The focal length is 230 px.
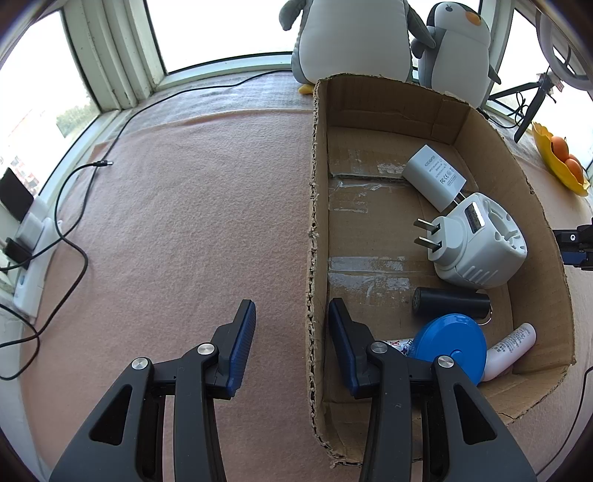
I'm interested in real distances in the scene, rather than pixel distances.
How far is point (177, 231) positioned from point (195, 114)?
0.20m

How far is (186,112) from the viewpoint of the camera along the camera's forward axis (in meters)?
0.27

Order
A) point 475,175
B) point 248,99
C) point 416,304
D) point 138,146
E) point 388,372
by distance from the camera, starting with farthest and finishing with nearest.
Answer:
point 248,99, point 138,146, point 475,175, point 416,304, point 388,372

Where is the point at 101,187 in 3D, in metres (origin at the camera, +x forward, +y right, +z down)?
(0.203, -0.236, -0.075)

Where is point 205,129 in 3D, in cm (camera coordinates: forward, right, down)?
(23.1, -10.2, -14.0)

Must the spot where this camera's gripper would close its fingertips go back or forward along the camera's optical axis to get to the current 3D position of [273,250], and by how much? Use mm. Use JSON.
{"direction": "forward", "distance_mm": 23}

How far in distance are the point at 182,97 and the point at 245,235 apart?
0.32 m

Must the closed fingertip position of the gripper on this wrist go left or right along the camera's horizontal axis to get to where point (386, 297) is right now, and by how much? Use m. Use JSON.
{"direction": "right", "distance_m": 0.057}

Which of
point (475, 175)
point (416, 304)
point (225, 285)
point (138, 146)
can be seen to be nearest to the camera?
point (416, 304)

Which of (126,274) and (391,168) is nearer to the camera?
(126,274)

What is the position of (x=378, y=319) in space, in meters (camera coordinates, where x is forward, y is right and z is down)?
(0.123, 0.051, 0.042)

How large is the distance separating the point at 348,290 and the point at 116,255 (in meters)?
0.19

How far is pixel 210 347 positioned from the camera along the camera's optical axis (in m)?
0.08

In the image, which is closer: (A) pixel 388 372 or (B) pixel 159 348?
(A) pixel 388 372

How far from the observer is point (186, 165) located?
200 mm

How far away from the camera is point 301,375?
116mm

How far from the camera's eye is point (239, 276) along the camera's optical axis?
14.5cm

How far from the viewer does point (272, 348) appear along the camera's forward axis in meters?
0.12

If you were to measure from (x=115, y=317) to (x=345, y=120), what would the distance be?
0.28m

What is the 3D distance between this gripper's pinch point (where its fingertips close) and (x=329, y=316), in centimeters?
2.8

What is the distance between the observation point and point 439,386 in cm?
5.3

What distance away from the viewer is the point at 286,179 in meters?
0.18

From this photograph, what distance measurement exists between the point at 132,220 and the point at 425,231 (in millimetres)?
248

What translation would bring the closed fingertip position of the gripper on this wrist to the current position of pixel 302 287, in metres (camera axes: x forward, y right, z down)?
(0.010, 0.007, -0.010)

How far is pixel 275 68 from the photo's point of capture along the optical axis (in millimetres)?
317

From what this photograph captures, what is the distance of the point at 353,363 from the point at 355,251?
8.6 cm

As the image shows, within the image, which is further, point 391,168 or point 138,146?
point 138,146
